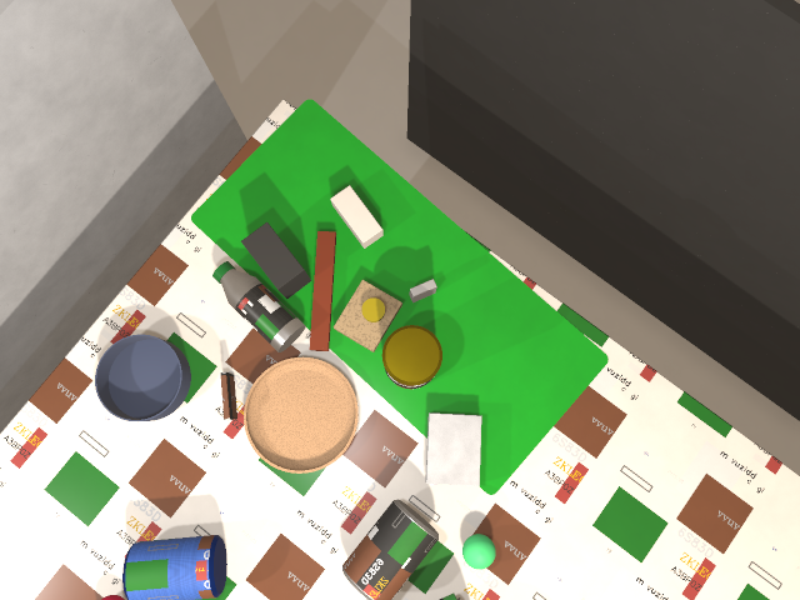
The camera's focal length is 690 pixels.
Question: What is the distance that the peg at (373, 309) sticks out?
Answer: 0.014m

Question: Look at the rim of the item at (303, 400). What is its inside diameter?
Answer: 0.145m

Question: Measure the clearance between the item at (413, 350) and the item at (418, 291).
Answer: 0.045m

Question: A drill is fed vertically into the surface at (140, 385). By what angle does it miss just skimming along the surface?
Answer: 90°

